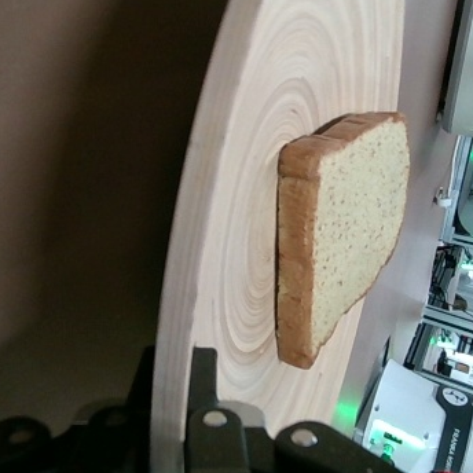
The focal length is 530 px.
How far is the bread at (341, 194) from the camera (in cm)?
27.9
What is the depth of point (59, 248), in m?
0.150
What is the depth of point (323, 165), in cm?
22.4
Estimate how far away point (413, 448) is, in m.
0.784
